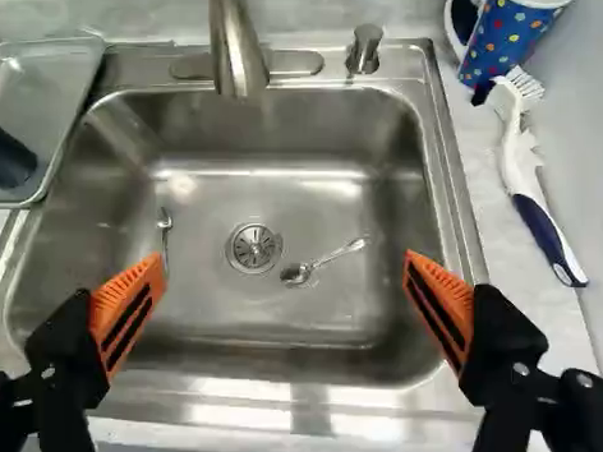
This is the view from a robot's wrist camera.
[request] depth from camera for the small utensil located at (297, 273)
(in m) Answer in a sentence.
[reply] In this image, the depth of the small utensil located at (297, 273) is roughly 0.578 m.
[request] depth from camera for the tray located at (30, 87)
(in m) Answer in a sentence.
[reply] In this image, the depth of the tray located at (30, 87) is roughly 0.542 m.
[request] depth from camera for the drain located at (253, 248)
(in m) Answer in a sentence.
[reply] In this image, the depth of the drain located at (253, 248) is roughly 0.610 m.
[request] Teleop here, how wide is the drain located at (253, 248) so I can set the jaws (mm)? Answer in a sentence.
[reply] The true width of the drain located at (253, 248) is 107 mm.
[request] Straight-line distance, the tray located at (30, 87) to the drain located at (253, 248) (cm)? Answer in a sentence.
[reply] The vector from the tray located at (30, 87) to the drain located at (253, 248) has a length of 50.1 cm.
